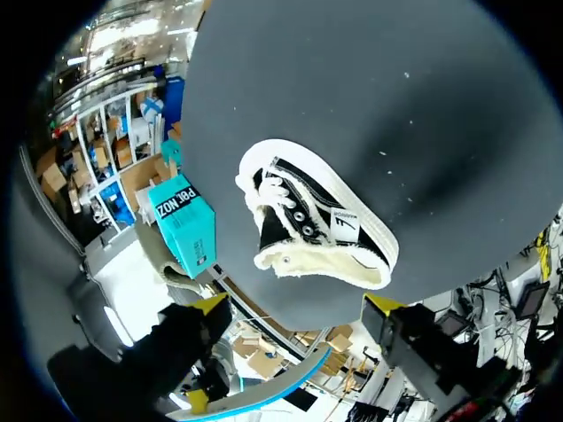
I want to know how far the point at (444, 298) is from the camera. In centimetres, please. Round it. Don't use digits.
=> Sixty-one centimetres
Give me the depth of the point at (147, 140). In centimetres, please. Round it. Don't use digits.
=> One hundred eighty-three centimetres
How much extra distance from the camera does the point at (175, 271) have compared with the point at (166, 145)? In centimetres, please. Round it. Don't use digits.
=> Twenty-seven centimetres
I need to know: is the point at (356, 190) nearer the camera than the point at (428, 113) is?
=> No
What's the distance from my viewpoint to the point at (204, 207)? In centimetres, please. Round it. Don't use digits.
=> Fifty-three centimetres
